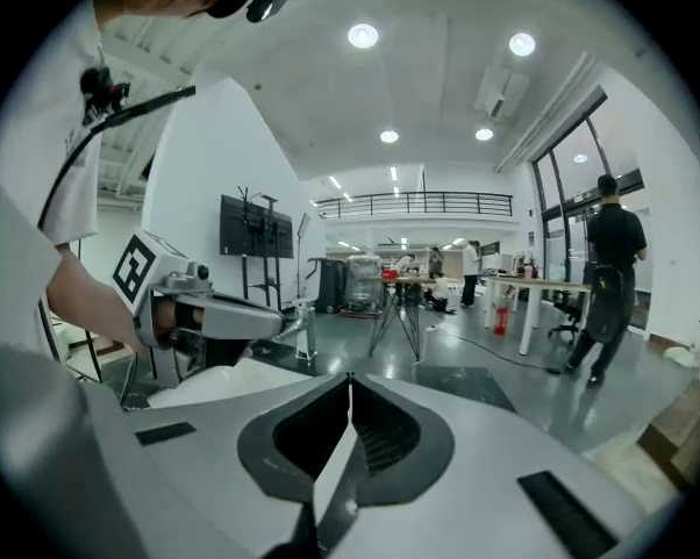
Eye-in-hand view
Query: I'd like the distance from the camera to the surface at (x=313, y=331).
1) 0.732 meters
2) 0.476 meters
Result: 2
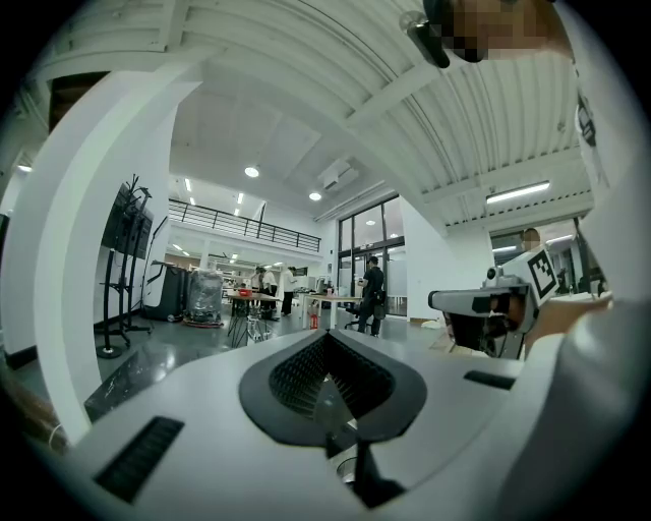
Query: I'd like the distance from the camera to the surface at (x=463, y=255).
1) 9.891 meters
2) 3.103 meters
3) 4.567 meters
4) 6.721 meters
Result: 2
